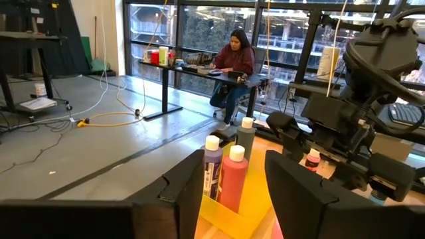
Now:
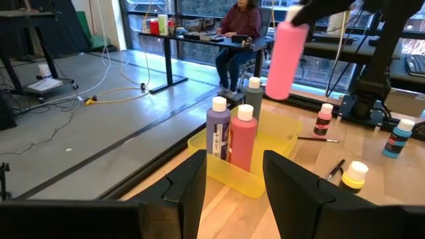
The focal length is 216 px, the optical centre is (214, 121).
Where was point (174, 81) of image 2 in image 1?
[169, 109]
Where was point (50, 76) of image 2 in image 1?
[45, 95]
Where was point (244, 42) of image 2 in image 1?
[240, 78]
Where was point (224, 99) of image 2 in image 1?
[217, 139]
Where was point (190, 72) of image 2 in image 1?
[185, 102]
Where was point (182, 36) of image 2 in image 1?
[180, 68]
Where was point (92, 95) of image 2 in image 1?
[85, 117]
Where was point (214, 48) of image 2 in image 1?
[210, 80]
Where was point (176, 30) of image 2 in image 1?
[176, 61]
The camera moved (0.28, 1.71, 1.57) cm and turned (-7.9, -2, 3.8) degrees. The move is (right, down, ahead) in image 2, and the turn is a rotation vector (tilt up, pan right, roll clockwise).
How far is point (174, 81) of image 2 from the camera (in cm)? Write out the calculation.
Same point in image 1: (169, 109)
Lens distortion: small
Without the rotation = (169, 109) rotated by (7.9, 2, -3.8) degrees = (174, 82)
Parallax in y = 82 - 81 = 1 px, too small to triangulate
Depth ≈ 336.2 cm
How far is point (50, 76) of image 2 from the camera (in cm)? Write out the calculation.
Same point in image 1: (45, 95)
Lens distortion: small
Without the rotation = (45, 95) rotated by (7.9, 2, -3.8) degrees = (51, 76)
Parallax in x = 51 - 50 = 1 px, too small to triangulate
Depth ≈ 293.8 cm
